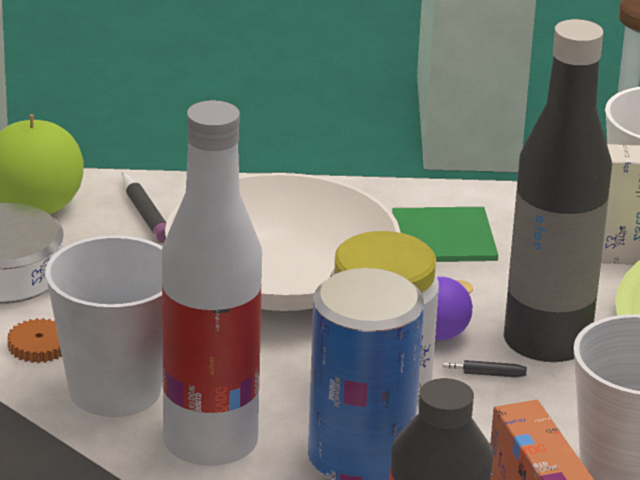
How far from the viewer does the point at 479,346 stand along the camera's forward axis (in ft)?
4.950

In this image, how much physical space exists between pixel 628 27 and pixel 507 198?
4.785 ft

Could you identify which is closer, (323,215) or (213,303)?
(213,303)

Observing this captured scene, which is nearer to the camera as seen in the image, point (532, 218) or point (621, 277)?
point (532, 218)

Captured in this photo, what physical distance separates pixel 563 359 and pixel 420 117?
7.447 ft

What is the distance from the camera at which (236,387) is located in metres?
1.361

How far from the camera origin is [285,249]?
159.9 cm

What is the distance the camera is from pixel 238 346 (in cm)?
134.6

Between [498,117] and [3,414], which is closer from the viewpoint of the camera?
[3,414]

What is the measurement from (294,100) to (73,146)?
2197mm

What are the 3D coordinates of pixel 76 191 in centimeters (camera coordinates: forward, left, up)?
(162.4, 17.6, 3.5)

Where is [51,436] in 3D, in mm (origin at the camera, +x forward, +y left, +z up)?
(1387, 166, -122)

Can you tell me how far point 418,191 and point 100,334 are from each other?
0.379 metres

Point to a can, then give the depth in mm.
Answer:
(362,371), 1323 mm

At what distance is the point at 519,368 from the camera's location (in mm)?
1474

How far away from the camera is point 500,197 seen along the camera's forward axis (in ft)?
5.513

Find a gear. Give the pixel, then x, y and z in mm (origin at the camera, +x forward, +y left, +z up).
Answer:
[34,341], at (1482, 189, -67)

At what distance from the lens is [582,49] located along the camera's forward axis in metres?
1.391

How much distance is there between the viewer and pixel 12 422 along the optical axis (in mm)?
1398
